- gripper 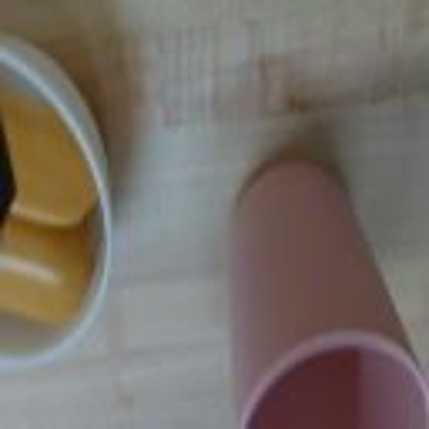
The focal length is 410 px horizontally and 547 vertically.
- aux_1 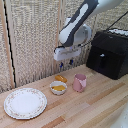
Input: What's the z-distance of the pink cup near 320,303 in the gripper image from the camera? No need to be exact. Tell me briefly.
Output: 14 centimetres from the camera.
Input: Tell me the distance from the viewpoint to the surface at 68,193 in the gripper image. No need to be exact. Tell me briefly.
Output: Somewhere near 18 centimetres.
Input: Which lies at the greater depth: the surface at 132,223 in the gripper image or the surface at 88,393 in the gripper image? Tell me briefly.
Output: The surface at 88,393 in the gripper image.
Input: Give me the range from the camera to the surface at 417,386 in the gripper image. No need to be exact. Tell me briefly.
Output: I'd estimate 15 centimetres.
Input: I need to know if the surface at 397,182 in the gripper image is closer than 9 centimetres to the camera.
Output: No
